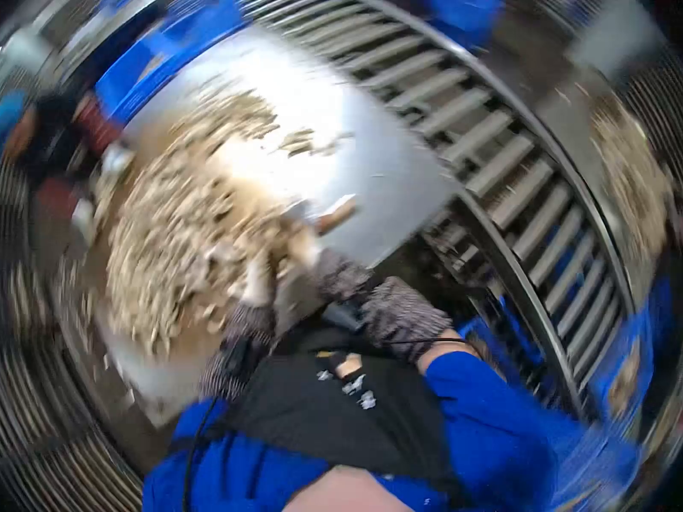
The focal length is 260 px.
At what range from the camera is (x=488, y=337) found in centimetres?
115.7

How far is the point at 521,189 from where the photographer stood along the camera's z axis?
74.2cm

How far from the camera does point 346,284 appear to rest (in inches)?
16.97

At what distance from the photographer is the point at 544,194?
28.24 inches

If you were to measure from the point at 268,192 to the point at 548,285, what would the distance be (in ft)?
3.136

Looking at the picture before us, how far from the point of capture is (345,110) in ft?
2.456

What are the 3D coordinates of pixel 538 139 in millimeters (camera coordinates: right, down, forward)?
(781, -452, 728)

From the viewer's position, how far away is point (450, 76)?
2.535ft

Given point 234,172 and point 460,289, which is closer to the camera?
point 234,172

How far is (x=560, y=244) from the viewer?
0.707m

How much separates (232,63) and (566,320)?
62.78 inches

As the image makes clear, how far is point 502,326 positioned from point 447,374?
97.9 centimetres

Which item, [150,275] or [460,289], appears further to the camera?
[460,289]

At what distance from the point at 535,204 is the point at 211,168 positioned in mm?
1082

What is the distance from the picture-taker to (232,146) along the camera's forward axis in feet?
2.292

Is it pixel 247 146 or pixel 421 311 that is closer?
pixel 421 311

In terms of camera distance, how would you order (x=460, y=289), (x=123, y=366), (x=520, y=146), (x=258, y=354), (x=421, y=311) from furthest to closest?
1. (x=460, y=289)
2. (x=520, y=146)
3. (x=123, y=366)
4. (x=258, y=354)
5. (x=421, y=311)

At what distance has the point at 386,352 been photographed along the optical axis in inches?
15.95

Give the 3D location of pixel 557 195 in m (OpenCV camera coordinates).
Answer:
(0.808, -0.222, 0.705)

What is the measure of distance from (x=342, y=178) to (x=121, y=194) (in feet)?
2.850

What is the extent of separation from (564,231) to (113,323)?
65.36 inches

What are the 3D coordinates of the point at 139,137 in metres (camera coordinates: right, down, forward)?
(-0.800, -0.476, 0.728)

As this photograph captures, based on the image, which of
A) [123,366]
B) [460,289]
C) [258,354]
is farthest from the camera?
[460,289]
